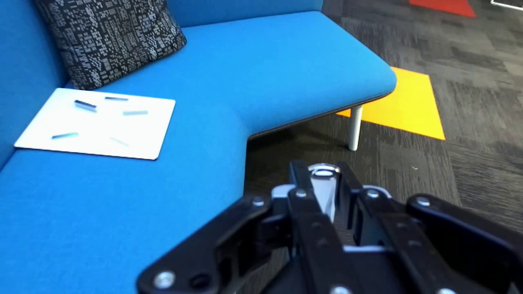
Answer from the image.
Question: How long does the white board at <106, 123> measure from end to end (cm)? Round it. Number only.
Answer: 29

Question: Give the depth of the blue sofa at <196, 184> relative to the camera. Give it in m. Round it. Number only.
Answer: 0.64

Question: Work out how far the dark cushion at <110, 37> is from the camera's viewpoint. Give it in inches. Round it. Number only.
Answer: 30

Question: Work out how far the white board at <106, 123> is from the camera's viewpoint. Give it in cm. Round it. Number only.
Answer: 69

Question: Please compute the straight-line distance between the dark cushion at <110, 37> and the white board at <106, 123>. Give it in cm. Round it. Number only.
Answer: 23

